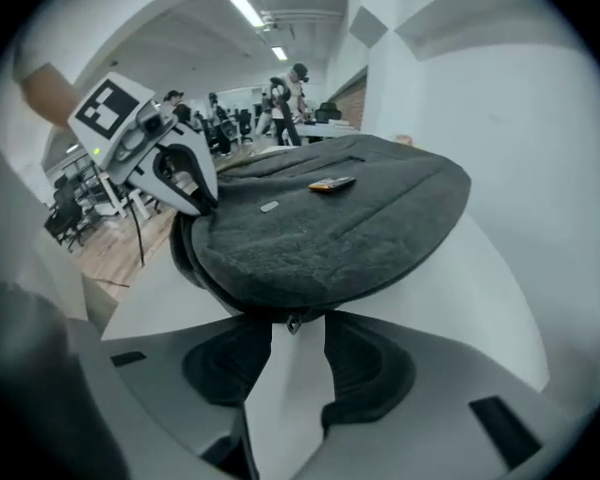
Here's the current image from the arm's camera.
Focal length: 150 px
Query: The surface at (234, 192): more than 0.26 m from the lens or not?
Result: No.
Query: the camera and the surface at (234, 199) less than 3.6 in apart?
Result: No.
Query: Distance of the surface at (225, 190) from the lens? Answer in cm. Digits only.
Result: 20.8
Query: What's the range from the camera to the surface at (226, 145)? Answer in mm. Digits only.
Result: 3218
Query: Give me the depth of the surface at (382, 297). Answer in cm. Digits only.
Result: 13.4
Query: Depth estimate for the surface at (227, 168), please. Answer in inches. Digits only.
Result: 9.9
